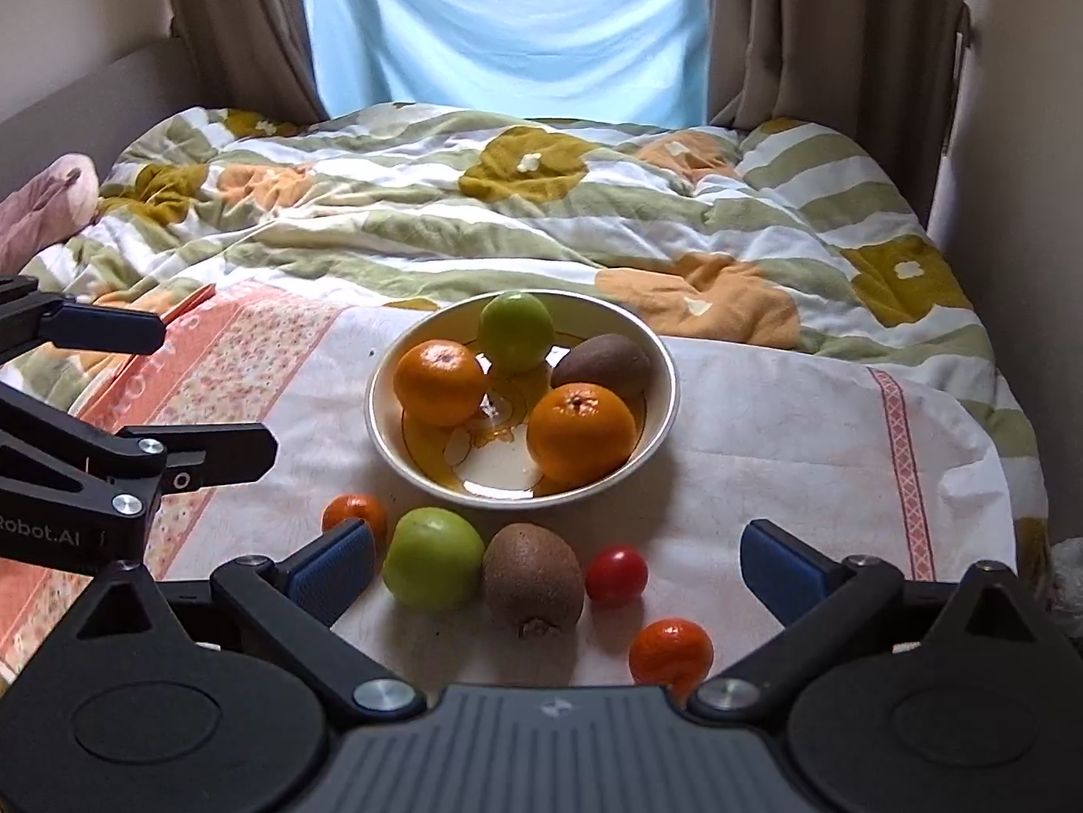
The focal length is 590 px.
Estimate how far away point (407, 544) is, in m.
0.274
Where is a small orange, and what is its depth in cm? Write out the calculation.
Location: (438, 380)
Opposite edges: (416, 346), (463, 421)
Apparent size = √((463 - 416)² + (421 - 346)²) = 89 px
Real size ≈ 5.6 cm
Distance from the camera = focal length × real size / apparent size = 590 × 5.6 / 89 = 37.1 cm
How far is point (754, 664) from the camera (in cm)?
6.3
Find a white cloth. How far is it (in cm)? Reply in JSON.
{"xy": [779, 436], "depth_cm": 37.3}
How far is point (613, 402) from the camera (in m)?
0.328
